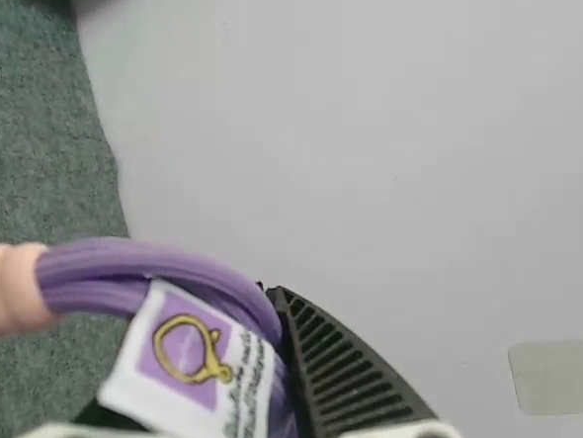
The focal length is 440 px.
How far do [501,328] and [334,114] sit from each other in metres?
0.234

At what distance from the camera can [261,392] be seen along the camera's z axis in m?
0.093

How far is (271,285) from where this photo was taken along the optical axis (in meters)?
0.436

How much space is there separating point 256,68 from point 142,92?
0.442 ft

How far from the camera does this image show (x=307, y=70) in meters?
0.417

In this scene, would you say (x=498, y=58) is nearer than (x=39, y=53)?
Yes

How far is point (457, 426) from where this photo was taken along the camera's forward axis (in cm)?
37.9

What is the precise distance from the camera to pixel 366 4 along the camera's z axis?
0.396 metres

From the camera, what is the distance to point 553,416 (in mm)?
353

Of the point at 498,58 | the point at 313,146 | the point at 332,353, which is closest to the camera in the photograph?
the point at 332,353

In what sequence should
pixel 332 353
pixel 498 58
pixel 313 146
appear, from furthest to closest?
1. pixel 313 146
2. pixel 498 58
3. pixel 332 353

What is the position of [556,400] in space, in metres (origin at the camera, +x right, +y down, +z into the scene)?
(0.213, 0.146, 0.352)

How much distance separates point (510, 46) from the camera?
1.171ft

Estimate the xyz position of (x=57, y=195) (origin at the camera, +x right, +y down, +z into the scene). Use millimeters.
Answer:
(-219, -22, 425)

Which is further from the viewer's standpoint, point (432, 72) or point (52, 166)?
point (52, 166)

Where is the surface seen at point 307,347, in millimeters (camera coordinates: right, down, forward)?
(4, 30, 105)

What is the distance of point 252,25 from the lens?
0.436 m

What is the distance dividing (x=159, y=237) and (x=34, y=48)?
0.731 feet

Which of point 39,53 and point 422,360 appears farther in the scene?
point 39,53

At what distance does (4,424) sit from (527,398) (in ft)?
1.317

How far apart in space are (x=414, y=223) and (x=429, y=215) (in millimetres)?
15

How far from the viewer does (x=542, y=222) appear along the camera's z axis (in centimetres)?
35.2

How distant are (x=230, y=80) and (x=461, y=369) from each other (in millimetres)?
343
